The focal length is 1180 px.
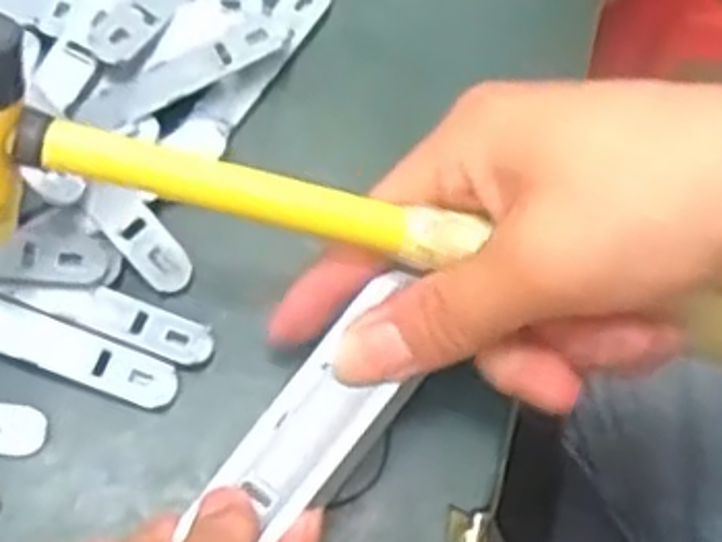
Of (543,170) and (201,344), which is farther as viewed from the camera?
(201,344)

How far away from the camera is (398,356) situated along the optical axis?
0.315 m

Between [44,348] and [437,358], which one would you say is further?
[44,348]

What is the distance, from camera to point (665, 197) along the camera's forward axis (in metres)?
0.287

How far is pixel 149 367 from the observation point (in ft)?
1.182

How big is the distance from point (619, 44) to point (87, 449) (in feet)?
2.913

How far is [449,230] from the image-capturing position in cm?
31.8

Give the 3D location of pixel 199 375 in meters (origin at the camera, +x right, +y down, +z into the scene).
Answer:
(-0.049, 0.032, 0.363)

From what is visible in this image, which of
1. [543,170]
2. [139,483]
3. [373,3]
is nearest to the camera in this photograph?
[543,170]

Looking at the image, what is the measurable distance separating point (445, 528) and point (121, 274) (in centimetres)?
12.7

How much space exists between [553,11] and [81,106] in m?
0.170

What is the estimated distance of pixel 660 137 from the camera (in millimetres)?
291

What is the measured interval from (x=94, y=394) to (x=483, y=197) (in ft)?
0.437

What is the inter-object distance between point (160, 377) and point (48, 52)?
11.2 cm

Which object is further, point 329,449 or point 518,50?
point 518,50

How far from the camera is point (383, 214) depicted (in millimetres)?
317

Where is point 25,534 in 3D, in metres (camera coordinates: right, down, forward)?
(-0.098, 0.077, 0.346)

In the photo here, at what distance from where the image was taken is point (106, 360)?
0.358 meters

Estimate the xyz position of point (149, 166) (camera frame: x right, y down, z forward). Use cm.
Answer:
(-5.5, -2.7, 31.1)

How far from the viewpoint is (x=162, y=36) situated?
38.6 cm

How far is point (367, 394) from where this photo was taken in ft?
1.047

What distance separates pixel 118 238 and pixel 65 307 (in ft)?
0.089

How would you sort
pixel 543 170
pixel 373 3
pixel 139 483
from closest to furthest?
pixel 543 170 → pixel 139 483 → pixel 373 3
